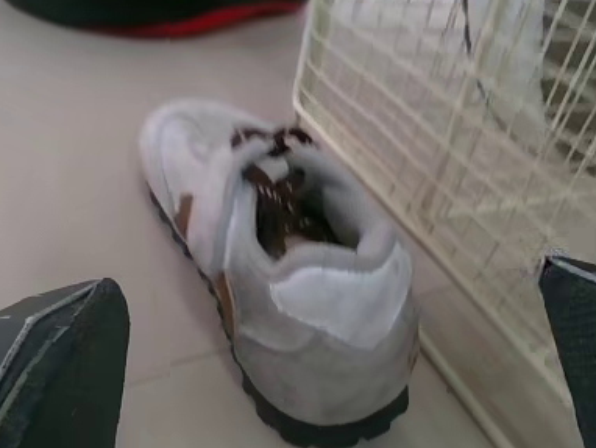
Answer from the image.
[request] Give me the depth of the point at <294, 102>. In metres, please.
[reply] 0.332 m
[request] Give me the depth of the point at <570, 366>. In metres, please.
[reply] 0.092 m
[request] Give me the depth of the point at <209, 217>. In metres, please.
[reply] 0.205 m
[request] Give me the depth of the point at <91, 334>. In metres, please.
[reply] 0.079 m
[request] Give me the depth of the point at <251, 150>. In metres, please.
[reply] 0.211 m
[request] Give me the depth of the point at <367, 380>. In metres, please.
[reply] 0.181 m
